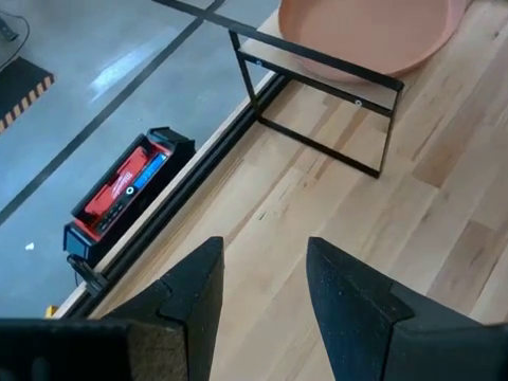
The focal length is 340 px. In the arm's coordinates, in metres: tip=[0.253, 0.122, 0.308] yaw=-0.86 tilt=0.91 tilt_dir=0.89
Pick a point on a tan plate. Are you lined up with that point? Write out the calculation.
Tan plate: at (380, 33)
Where the gripper would land if it went straight down: (314, 356)
Offset right in the image ≈ 0.114 m
Offset up in the image ≈ 0.303 m
Image right, in the arm's axes = (cos(yaw), sin(yaw)) = (cos(-0.86), sin(-0.86)) = (0.652, -0.758)
Image up, in the arm's axes = (-sin(yaw), cos(yaw)) = (0.758, 0.652)
Move = offset right * image right + offset up * image up = 0.114 * (0.652, -0.758) + 0.303 * (0.758, 0.652) = (0.304, 0.111) m
New position = tip + move = (0.253, 0.122) + (0.304, 0.111) = (0.557, 0.233) m
Distance to move = sqrt(0.304^2 + 0.111^2) = 0.324 m
Lined up (within 0.02 m)? 0.324 >= 0.02, so no
